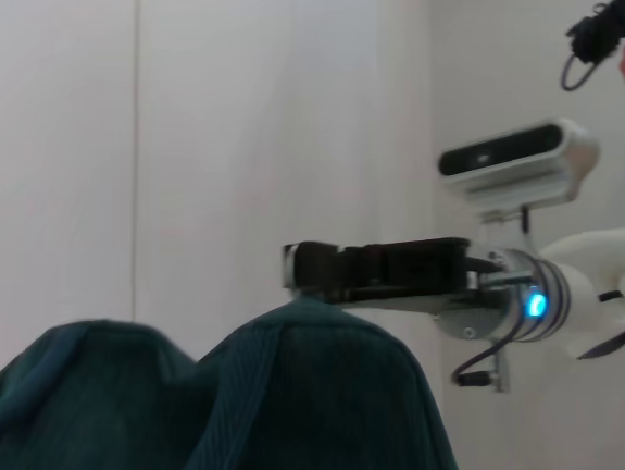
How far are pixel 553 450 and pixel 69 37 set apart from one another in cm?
131.8

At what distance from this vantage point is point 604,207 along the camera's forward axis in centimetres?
149.8

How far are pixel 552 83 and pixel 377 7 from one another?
1.579 feet

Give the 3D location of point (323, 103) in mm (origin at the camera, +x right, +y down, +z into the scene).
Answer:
(18, -218, 1103)

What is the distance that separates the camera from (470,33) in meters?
1.657

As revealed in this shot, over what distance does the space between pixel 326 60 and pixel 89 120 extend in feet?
1.905

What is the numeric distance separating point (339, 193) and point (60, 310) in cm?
62.9

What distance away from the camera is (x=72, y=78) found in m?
0.616

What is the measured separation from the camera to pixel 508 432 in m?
1.517

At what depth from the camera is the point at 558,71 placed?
1564mm

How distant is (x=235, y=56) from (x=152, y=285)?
1.133 ft

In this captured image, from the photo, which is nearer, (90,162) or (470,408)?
(90,162)

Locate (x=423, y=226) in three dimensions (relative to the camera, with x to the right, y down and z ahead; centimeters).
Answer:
(25.9, -1.9, 155.5)

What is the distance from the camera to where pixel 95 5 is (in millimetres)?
651

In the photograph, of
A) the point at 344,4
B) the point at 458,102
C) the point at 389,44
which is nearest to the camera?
the point at 344,4

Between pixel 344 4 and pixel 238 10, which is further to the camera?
pixel 344 4

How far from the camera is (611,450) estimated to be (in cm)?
142.9

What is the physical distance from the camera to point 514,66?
1.605 metres

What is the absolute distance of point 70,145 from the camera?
1.993 feet

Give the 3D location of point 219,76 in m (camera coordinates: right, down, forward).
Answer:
(-0.118, -0.199, 0.833)

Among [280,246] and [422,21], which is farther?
[422,21]

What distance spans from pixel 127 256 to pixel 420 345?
0.933m

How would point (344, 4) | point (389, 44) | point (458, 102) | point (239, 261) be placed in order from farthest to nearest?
point (458, 102) → point (389, 44) → point (344, 4) → point (239, 261)
